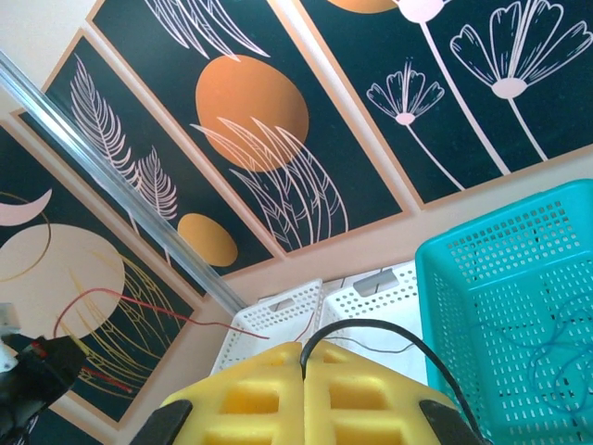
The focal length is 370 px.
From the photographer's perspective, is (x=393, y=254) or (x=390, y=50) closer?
(x=390, y=50)

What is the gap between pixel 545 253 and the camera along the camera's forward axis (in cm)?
54.6

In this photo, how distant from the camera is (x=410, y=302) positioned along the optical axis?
2.140 feet

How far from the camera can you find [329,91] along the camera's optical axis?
0.604 meters

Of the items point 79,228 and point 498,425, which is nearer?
point 498,425

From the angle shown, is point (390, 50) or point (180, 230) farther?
point (180, 230)

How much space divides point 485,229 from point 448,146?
0.481 ft

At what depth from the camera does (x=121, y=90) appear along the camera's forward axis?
742 mm

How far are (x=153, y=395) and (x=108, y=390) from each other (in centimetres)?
10.3

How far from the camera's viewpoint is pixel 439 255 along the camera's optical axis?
59.0 cm

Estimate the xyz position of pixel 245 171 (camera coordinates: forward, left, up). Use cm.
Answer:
(77.1, 10.8, 11.4)

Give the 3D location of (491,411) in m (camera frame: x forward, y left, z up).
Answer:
(0.441, -0.238, -0.225)

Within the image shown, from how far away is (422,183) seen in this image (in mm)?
653

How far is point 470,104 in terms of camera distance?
0.547m

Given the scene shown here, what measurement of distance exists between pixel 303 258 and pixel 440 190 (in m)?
0.359

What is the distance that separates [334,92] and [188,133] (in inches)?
12.81

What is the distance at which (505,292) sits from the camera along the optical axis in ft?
1.828
